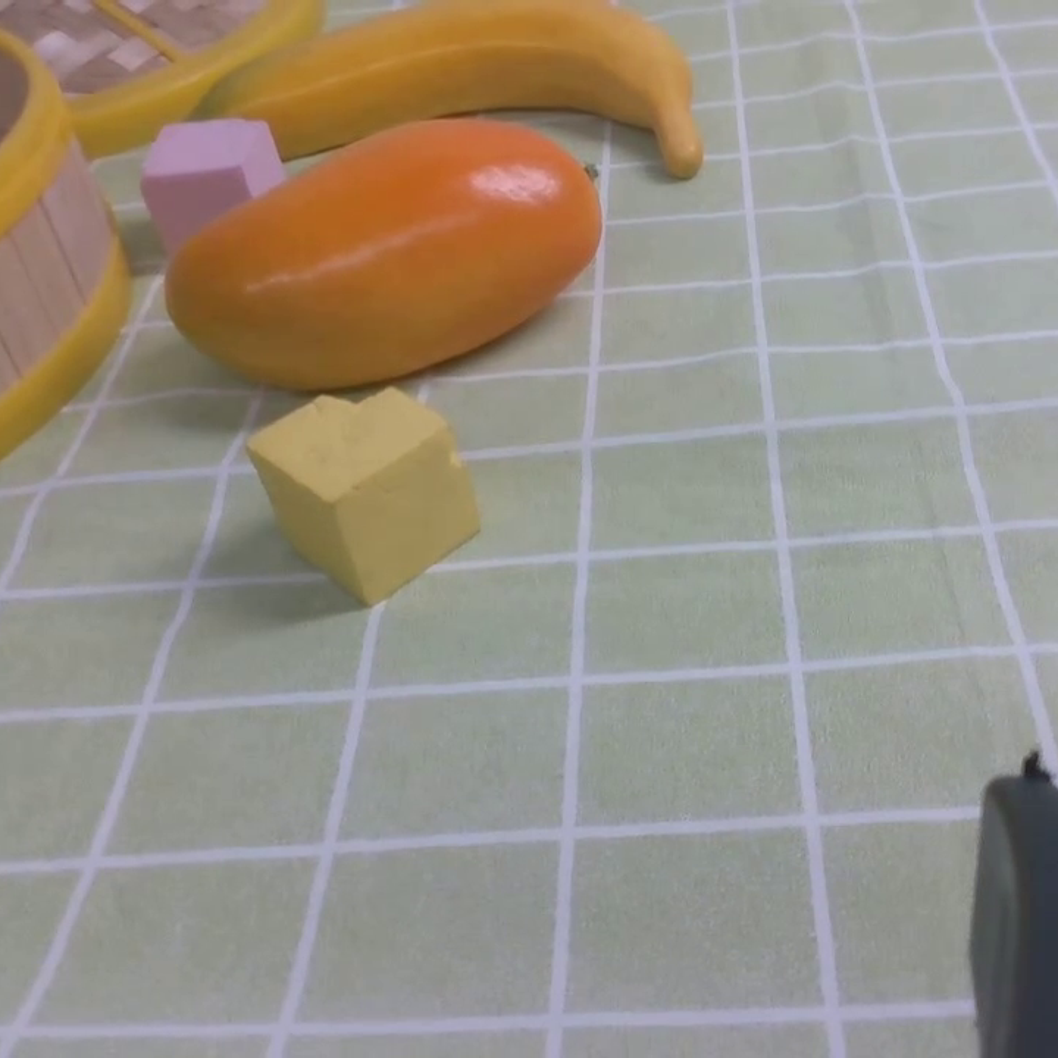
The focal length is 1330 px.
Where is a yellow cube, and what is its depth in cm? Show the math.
Position in the image: (363, 475)
Opposite edges: (320, 396), (418, 574)
Size in the image = sqrt((418 - 320)**2 + (574 - 396)**2) = 203 px
True size ~ 4.9 cm
Depth = focal length * true size / size in the image = 1330 * 4.9 / 203 = 32.1 cm
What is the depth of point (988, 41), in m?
0.506
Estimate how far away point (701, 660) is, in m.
0.298
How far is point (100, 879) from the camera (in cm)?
27.1
